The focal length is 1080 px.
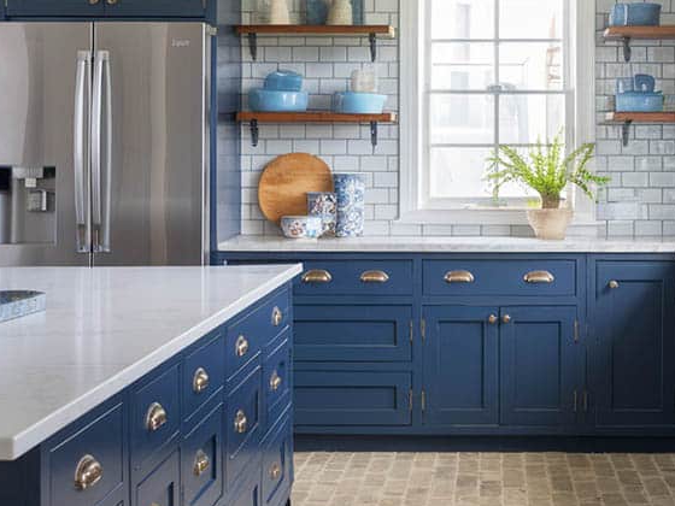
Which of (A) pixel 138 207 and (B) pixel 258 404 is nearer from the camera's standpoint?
(B) pixel 258 404

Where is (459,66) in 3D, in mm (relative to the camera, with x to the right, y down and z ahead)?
(639, -976, 5595)

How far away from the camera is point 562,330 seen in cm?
492

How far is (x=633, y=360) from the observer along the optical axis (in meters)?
4.89

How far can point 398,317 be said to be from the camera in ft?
16.5

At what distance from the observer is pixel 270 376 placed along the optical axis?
12.0ft

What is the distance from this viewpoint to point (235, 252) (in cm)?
512

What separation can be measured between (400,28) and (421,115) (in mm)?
457

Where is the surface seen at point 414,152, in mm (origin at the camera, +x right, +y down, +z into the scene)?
(397, -522, 5578)

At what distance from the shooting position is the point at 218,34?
16.8 ft

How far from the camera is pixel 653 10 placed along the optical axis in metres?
5.10

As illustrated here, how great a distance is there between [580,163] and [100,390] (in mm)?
3875

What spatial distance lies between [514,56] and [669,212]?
115 centimetres

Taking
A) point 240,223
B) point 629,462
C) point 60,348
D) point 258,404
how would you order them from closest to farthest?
1. point 60,348
2. point 258,404
3. point 629,462
4. point 240,223

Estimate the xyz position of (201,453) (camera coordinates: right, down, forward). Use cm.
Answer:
(-33, 50, 279)

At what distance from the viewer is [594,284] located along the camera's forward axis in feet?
16.0

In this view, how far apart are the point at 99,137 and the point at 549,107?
2239mm

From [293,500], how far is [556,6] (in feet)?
9.31

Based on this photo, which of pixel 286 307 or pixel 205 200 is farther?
pixel 205 200

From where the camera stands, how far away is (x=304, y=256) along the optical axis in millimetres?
5095

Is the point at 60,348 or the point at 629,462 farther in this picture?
the point at 629,462

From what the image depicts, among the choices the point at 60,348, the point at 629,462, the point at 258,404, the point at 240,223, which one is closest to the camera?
the point at 60,348

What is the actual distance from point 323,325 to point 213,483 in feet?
7.18
